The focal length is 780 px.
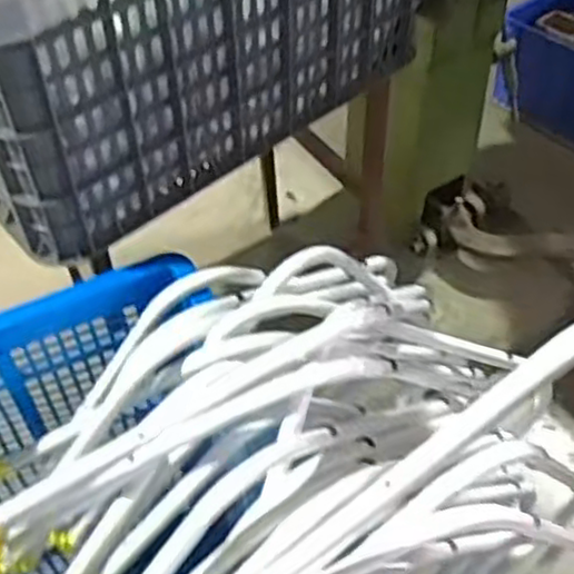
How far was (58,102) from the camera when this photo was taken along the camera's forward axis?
2.303ft

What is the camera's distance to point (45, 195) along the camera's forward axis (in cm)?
74.6

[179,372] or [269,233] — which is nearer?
[179,372]

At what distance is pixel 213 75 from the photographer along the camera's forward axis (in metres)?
0.821

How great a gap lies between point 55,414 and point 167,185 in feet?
0.997

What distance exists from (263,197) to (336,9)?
0.908 m

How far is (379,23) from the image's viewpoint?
989mm

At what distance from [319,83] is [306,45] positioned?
0.259ft

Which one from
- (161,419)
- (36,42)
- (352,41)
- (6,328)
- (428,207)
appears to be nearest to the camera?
(36,42)

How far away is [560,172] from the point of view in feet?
6.538

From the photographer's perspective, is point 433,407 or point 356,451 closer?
point 356,451

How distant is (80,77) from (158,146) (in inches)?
5.71

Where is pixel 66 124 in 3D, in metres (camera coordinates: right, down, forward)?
(-0.211, -0.155, 0.718)

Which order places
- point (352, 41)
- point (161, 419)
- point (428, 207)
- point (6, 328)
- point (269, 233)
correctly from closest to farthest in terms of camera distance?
point (161, 419) < point (6, 328) < point (352, 41) < point (428, 207) < point (269, 233)

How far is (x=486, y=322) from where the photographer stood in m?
1.520

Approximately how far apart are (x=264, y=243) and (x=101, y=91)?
3.681 feet

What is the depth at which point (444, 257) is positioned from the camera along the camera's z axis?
1.613 m

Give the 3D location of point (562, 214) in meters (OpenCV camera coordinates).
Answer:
(0.671, -0.181, 1.916)

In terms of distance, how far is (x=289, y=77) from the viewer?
90.8 centimetres

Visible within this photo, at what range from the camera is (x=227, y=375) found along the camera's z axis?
0.717 meters

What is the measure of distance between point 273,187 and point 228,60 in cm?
94.8

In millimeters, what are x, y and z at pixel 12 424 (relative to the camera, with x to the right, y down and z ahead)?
(-324, 160, 929)

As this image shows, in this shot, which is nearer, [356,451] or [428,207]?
[356,451]
